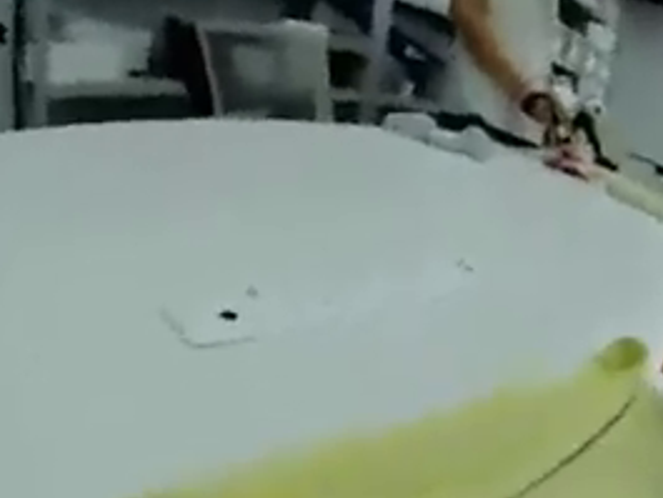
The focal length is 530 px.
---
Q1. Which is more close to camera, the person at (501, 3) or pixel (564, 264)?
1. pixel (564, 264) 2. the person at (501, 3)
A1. 1

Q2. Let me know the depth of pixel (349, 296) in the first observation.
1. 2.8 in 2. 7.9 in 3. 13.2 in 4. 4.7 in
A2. 3

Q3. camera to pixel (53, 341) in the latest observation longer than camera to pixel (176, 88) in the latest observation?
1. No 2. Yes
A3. 1

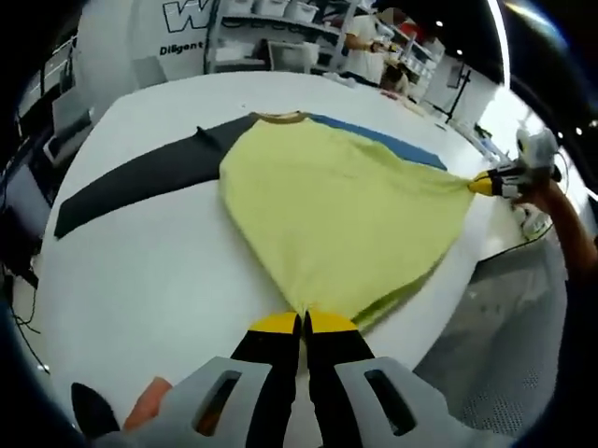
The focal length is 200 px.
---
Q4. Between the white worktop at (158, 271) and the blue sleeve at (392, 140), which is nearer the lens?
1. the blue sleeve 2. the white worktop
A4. 2

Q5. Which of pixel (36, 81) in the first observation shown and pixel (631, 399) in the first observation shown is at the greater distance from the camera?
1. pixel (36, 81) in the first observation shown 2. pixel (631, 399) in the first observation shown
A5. 1

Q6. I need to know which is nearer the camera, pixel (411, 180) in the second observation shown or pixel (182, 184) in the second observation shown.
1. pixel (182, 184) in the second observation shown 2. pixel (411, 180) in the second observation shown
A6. 1

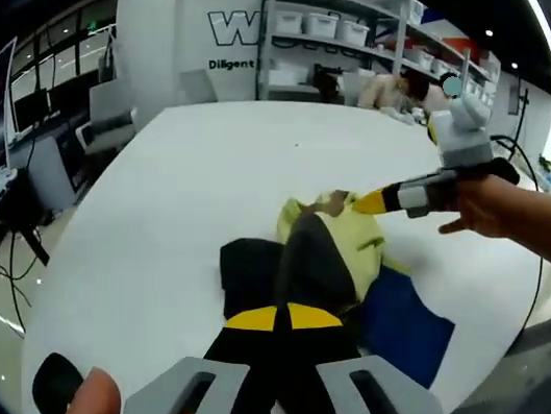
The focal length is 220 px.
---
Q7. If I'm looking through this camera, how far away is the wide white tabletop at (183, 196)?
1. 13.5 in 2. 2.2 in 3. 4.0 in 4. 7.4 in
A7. 1

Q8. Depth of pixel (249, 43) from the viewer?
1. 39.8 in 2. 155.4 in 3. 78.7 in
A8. 3

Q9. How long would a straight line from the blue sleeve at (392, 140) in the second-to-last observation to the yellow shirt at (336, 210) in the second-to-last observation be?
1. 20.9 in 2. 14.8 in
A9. 2

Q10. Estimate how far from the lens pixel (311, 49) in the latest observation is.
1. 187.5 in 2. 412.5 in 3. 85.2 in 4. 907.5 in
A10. 3

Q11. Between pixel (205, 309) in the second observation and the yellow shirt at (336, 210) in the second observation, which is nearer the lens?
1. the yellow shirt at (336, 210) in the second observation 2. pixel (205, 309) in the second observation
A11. 2

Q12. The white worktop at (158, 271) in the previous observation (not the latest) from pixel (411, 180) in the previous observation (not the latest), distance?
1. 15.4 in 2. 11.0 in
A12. 1

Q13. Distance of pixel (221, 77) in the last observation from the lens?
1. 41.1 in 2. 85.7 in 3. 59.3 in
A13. 2

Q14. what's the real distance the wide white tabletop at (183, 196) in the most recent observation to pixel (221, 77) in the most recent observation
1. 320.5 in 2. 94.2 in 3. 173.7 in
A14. 2

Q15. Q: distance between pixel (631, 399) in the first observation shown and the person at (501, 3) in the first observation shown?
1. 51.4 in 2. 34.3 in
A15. 1

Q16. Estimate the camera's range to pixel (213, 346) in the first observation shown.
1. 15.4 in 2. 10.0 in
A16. 2

